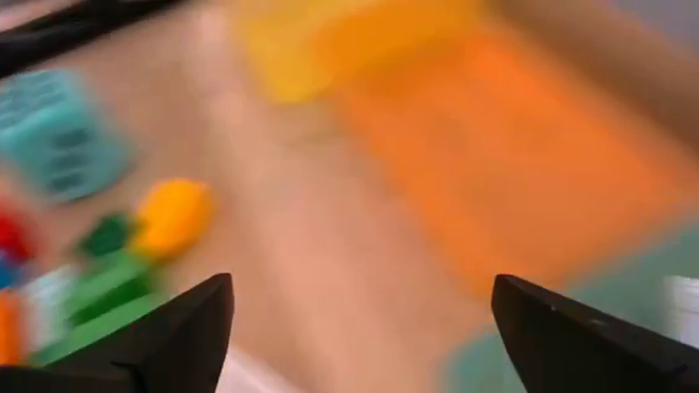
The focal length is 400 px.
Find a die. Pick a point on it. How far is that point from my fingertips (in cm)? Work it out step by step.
Where the fingertips would meet: pixel (367, 290), depth ~ 10.9 cm
Die: pixel (36, 127), depth ~ 30.0 cm
Ahead = object depth - fingertip depth = 30.0 - 10.9 = 19.1 cm
Right of the fingertips ~ -23.4 cm
Down from the fingertips ~ -9.2 cm
Total distance = sqrt(ahead**2 + right**2 + down**2) = sqrt(19.1**2 + (-23.4)**2 + (-9.2)**2) = 31.6 cm
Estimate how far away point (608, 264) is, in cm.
24.7
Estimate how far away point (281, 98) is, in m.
0.376
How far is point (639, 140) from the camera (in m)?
0.287
